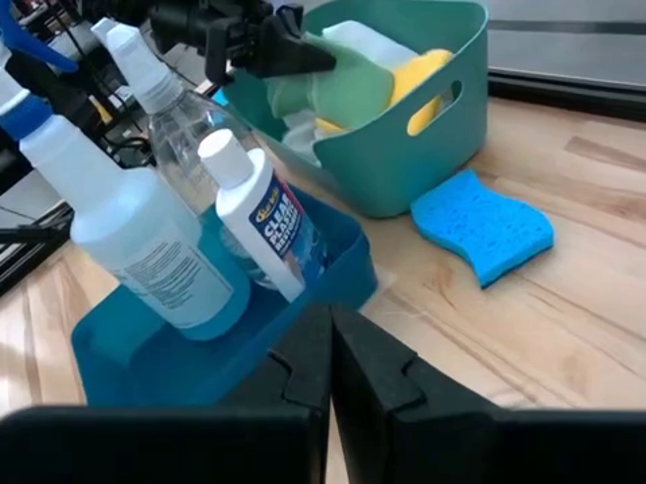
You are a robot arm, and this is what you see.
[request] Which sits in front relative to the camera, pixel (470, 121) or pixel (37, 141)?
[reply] pixel (37, 141)
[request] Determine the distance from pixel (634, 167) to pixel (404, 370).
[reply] 373 millimetres
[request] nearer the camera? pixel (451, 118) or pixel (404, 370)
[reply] pixel (404, 370)
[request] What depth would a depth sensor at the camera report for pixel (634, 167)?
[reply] 356 millimetres
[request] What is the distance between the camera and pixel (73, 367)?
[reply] 478 millimetres
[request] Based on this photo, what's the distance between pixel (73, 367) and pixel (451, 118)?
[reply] 476 millimetres
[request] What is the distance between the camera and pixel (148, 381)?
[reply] 417 millimetres
